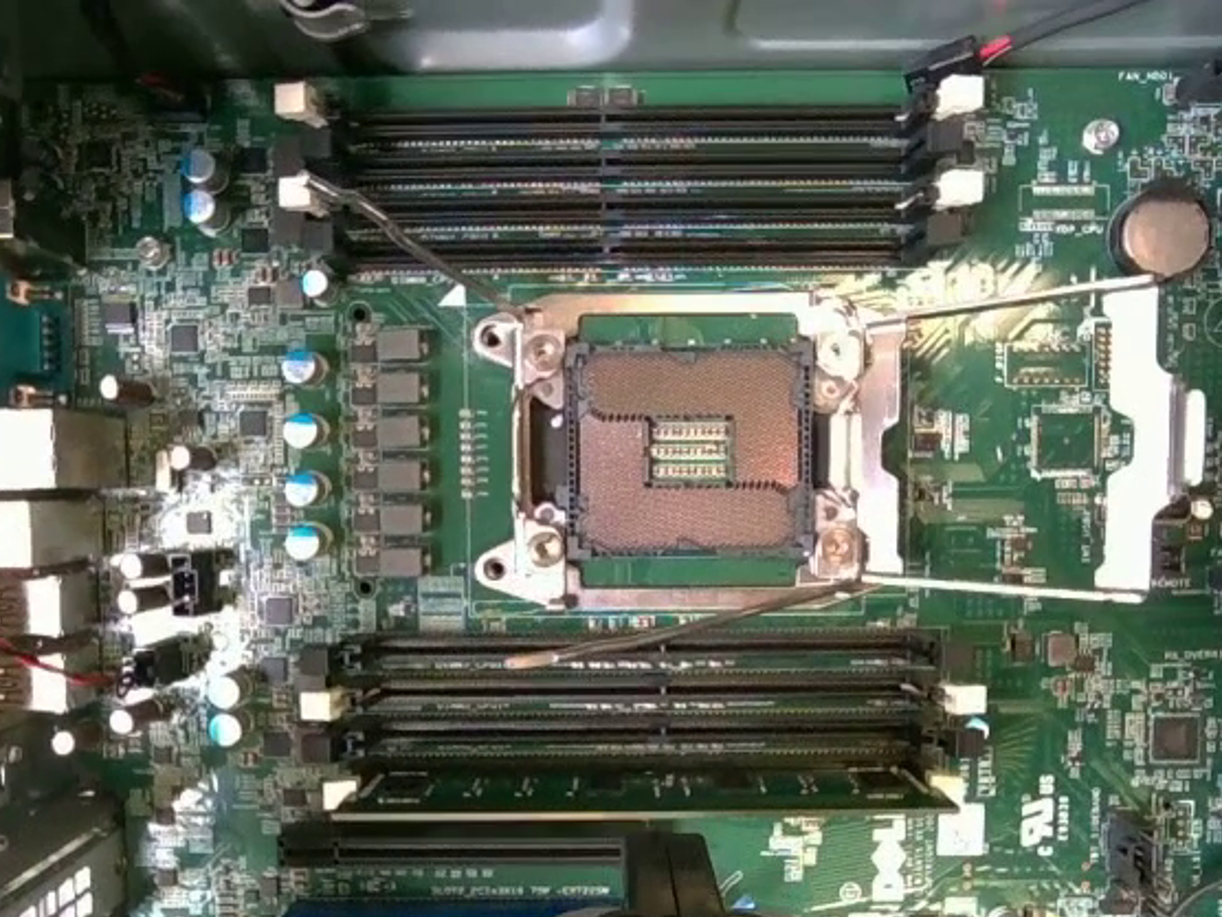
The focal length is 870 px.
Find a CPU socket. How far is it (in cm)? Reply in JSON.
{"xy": [689, 454], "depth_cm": 21.0}
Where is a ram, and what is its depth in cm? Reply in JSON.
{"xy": [647, 786], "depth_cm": 20.0}
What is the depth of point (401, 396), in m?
0.205
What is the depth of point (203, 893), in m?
0.218
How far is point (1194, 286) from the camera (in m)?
0.207
